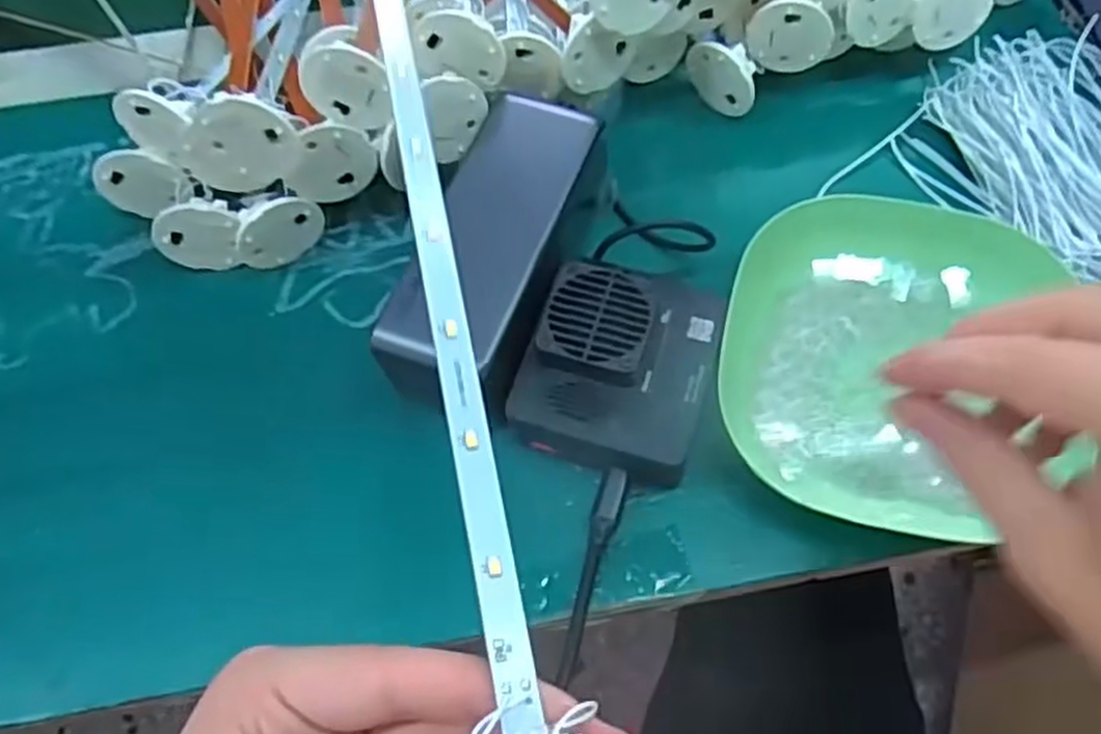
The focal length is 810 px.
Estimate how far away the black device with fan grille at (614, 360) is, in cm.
31.8
